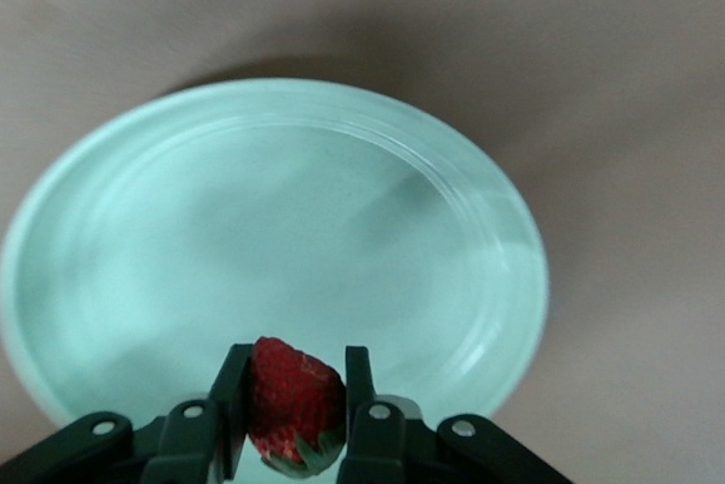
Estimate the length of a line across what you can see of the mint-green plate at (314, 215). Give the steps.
Actual size ≈ 18.4 cm
Edge pixels: (3, 251), (544, 253)
Size in pixels = sqrt((544 - 3)^2 + (253 - 251)^2) = 541 px
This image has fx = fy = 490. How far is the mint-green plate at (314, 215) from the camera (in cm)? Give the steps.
Distance = focal length * actual size / size in pixels = 490 * 18.4 / 541 = 16.7 cm
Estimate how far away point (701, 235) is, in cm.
20.8
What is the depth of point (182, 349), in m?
0.21
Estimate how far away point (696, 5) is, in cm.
16.3
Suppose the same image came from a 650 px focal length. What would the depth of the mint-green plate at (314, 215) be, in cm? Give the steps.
Distance = focal length * actual size / size in pixels = 650 * 18.4 / 541 = 22.1 cm
